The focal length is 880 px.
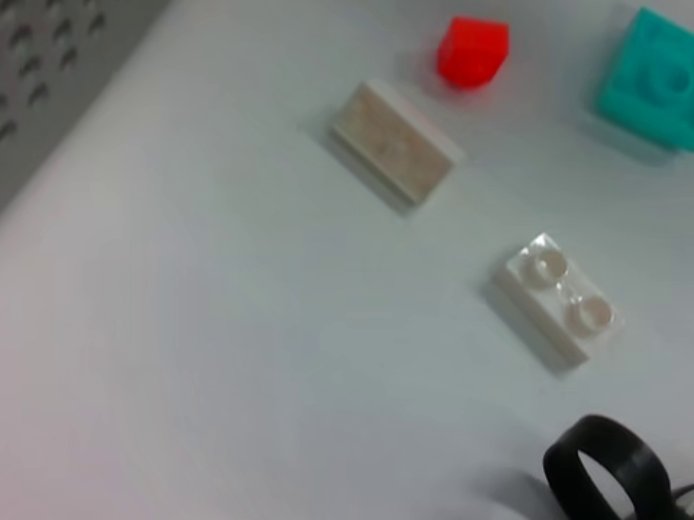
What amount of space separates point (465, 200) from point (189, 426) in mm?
92

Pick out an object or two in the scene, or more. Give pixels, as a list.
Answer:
- black handle (603, 475)

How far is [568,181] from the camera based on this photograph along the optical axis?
242 mm

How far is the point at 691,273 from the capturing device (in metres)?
0.239

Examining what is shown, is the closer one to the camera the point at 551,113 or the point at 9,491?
the point at 9,491

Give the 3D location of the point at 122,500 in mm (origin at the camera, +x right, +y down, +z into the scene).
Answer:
(-48, 52, 195)

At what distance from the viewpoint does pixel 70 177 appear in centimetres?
21.7

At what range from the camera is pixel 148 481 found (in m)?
0.197

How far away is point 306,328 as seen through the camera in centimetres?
21.5

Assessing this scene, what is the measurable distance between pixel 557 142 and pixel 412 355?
7.7 centimetres

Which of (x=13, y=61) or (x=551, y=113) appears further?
(x=551, y=113)

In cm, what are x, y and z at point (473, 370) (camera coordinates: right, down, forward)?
(3.1, 2.7, 21.8)

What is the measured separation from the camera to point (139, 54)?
0.231m

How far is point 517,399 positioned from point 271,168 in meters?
0.085

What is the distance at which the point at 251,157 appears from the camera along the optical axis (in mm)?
227

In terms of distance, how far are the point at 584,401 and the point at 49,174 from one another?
0.143m

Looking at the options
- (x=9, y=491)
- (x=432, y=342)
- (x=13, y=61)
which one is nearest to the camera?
(x=13, y=61)

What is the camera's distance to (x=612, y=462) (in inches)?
7.26
